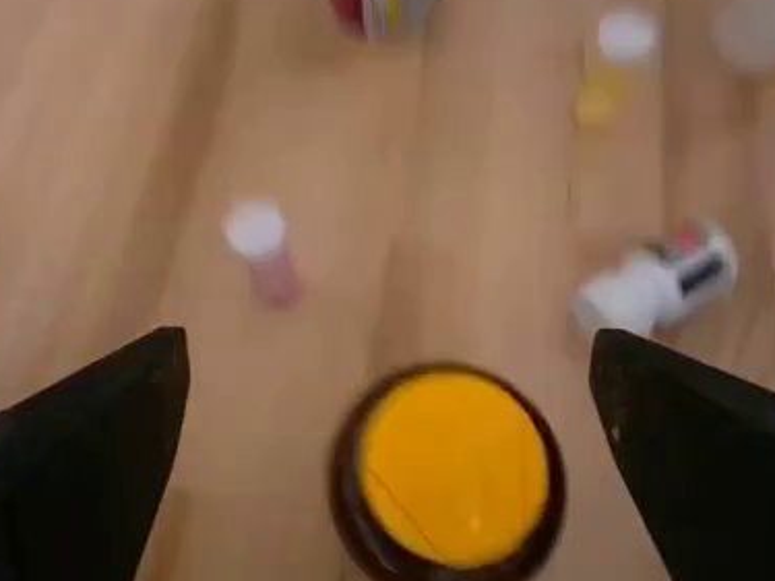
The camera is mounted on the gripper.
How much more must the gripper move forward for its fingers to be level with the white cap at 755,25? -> Something like 28.0 cm.
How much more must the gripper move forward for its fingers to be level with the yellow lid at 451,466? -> Something like 4.3 cm.
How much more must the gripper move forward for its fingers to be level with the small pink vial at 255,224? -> Something like 17.7 cm.
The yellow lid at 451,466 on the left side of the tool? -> No.
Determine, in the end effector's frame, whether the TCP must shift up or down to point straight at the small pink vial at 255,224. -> It's down.
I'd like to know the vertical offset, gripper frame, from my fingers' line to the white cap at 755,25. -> I'd say 4.6 cm up.
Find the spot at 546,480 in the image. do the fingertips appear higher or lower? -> In the image, the fingertips appear higher than the spot at 546,480.
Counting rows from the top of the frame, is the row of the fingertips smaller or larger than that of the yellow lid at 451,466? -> The row number is smaller for the fingertips.
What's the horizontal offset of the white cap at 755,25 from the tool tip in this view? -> Looks like 21.3 cm right.
